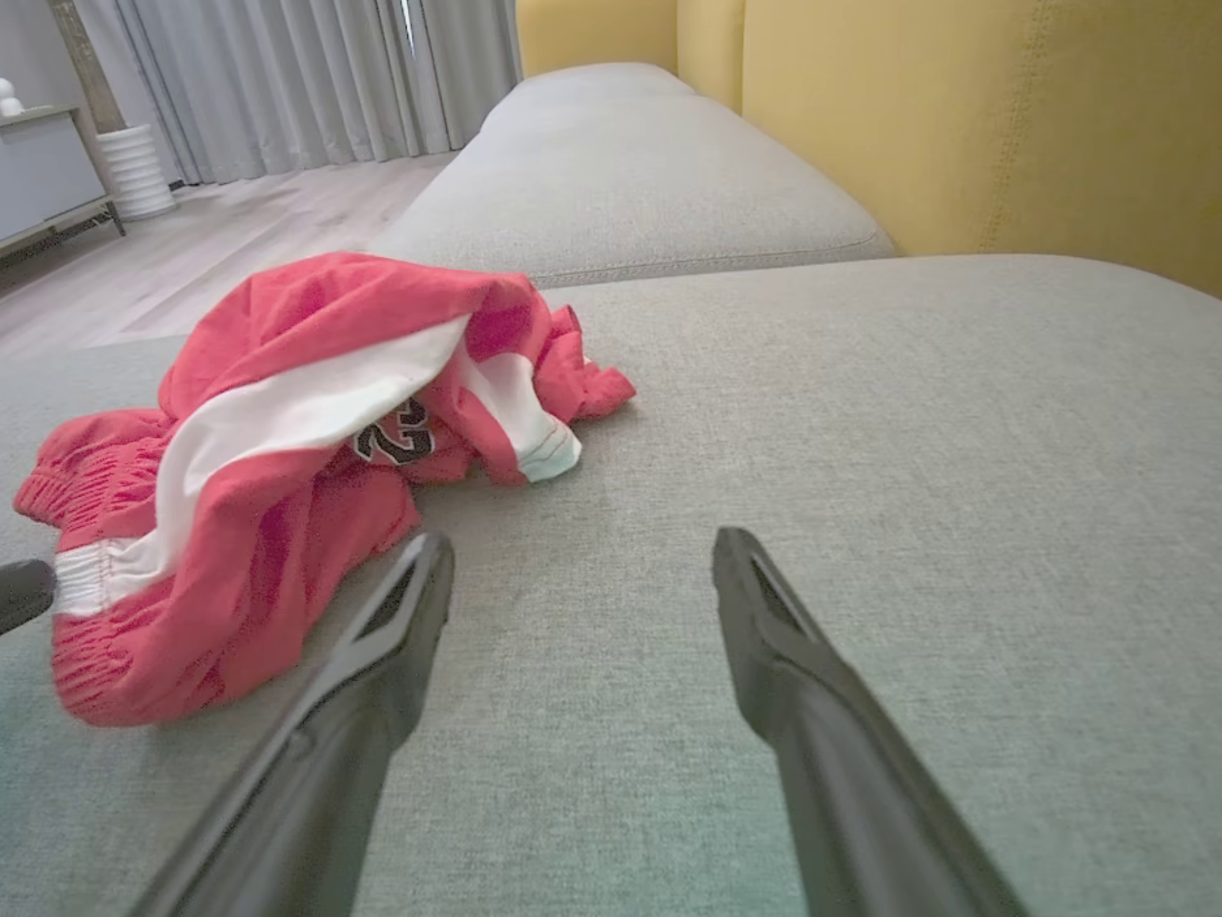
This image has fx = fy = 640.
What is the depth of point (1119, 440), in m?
0.238
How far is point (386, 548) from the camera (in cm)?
22.0
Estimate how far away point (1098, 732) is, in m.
0.156
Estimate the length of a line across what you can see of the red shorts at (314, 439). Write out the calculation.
Physical size ≈ 18.2 cm
Edges: (54, 624), (533, 285)
Size in the image = √((533 − 54)² + (624 − 285)²) = 587 px
